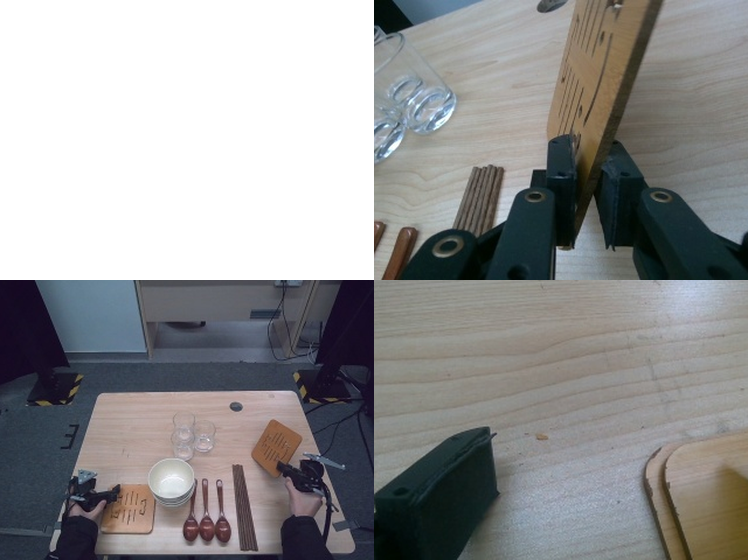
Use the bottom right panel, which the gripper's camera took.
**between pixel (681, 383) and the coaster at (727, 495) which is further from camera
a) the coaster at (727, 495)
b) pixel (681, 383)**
b

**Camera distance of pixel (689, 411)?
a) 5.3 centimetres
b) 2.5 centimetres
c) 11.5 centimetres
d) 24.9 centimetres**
c

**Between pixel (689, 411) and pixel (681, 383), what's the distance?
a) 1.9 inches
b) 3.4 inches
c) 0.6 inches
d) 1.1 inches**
c

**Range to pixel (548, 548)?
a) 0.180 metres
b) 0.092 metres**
b

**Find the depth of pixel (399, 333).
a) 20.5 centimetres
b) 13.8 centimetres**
b

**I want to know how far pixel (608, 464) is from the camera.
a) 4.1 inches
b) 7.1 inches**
a

